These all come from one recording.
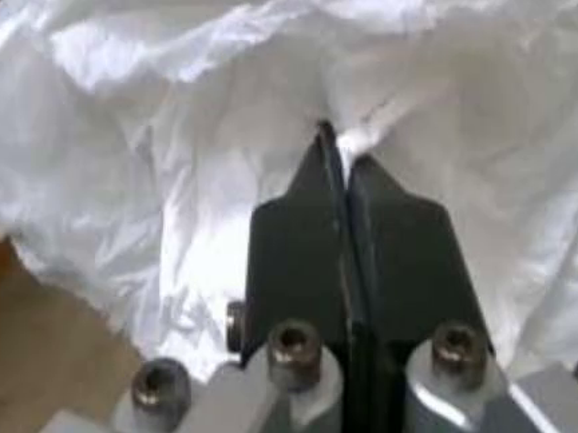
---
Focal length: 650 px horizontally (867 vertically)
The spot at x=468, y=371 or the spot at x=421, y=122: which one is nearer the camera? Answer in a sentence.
The spot at x=468, y=371 is closer.
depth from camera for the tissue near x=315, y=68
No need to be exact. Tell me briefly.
6 inches.
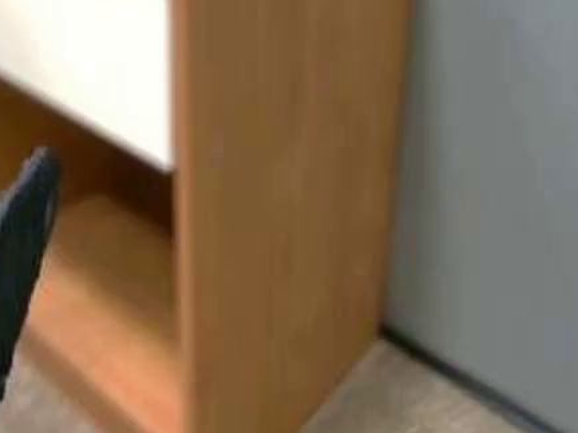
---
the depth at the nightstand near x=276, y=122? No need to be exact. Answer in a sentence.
I'd estimate 21 inches.
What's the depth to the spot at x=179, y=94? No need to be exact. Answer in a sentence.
Its depth is about 17 inches.
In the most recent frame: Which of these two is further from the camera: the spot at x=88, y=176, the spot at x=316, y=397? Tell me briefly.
The spot at x=88, y=176, I'd say.
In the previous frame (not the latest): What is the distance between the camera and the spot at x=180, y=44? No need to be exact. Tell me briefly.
Close to 6 inches.
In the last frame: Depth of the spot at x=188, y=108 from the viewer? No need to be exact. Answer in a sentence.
The depth is 17 inches.
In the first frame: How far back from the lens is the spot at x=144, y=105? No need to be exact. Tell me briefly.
Looks like 6 inches.
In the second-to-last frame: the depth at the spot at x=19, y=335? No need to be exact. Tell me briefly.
28 inches.
